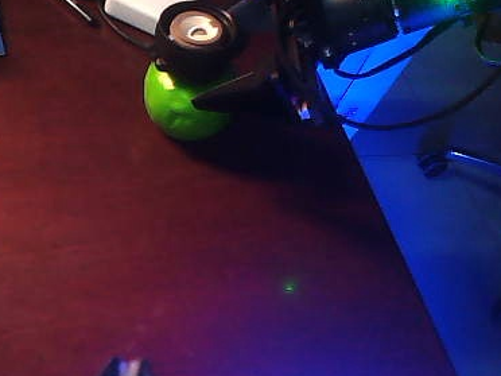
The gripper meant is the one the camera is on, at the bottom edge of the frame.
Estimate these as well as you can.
Q: Tell me the sideways offset of the black thermos bottle cap @ <195, 35> relative to the end effector. (Unit: inches) Answer in JSON. Count left as positive.
A: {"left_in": -0.5}
Q: distance from fingertips to the apple @ <179, 107>? (Unit: inches) Answer in JSON.
A: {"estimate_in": 15.8}
Q: How far away does the black thermos bottle cap @ <195, 35> sit from the point where this was shot? (Unit: inches) Answer in JSON.
A: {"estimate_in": 18.4}
